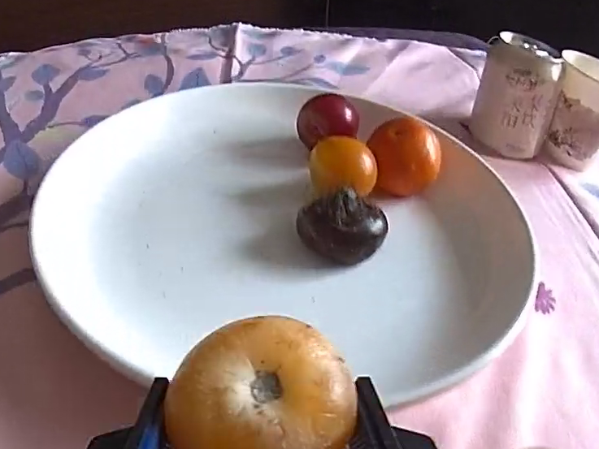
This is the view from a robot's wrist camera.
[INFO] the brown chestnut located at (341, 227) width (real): 4 centimeters.
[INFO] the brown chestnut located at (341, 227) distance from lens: 24 centimeters.
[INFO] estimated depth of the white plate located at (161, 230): 26 centimeters.
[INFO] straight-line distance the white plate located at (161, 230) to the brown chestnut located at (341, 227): 9 centimeters.
